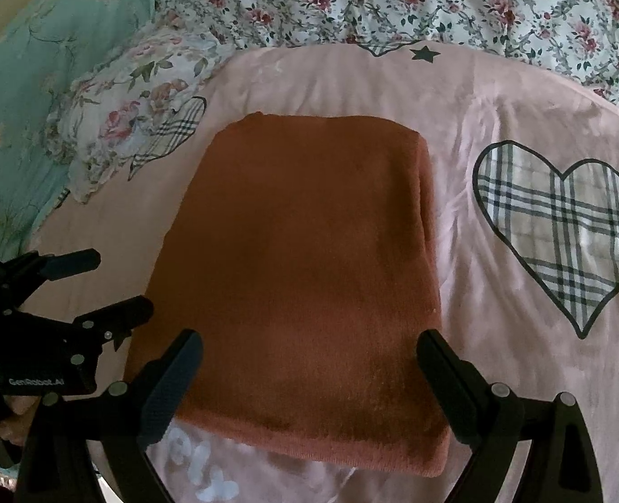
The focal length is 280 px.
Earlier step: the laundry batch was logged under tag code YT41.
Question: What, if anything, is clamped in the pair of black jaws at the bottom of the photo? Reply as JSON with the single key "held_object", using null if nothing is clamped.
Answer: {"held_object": null}

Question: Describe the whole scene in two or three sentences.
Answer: A folded rust-orange knitted item lies on a pink bedcover decorated with a checked heart and a small dark star. Floral fabrics are bunched along the top and upper left, beside a pale green fabric. Black gripper parts reach in from the bottom and left edges.

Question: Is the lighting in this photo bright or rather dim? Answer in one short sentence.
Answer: The lighting is rather dim and soft.

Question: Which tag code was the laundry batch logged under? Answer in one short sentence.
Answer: The laundry batch was logged under tag code YT41.

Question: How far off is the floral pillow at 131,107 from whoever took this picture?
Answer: The depth of the floral pillow at 131,107 is 16.2 inches.

